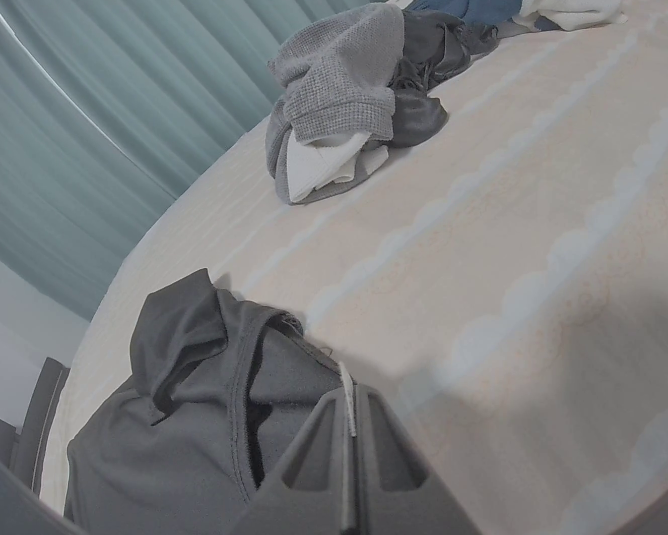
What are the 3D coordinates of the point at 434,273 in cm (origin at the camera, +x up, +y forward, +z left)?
(-0.3, 12.8, -5.1)

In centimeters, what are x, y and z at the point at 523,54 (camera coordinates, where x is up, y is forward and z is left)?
(23.3, 19.0, -20.7)

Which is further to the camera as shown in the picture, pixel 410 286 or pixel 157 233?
pixel 157 233

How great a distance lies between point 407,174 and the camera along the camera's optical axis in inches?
7.31

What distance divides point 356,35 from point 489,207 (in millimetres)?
195

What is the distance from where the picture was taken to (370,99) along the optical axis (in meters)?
0.169

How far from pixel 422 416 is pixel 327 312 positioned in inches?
3.18

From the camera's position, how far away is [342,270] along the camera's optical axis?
16.9 cm

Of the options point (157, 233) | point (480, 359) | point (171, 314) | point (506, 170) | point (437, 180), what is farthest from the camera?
point (157, 233)

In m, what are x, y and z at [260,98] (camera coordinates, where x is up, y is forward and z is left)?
(0.863, 1.169, 0.387)

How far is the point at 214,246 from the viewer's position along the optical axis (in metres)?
0.346

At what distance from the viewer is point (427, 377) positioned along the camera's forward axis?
0.335 feet

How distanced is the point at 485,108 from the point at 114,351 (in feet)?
2.184

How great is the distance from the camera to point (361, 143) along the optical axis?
0.185 metres

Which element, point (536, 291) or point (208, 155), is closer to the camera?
point (536, 291)

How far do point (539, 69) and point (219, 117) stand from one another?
1.417m

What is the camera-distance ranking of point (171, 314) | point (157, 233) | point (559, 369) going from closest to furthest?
point (559, 369) → point (171, 314) → point (157, 233)

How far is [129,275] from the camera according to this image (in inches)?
30.38

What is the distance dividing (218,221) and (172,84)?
1.203 meters

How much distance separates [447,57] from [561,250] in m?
0.276

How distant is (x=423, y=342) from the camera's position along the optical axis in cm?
11.2

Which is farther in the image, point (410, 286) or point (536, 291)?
point (410, 286)

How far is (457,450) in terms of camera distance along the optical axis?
7.9 centimetres
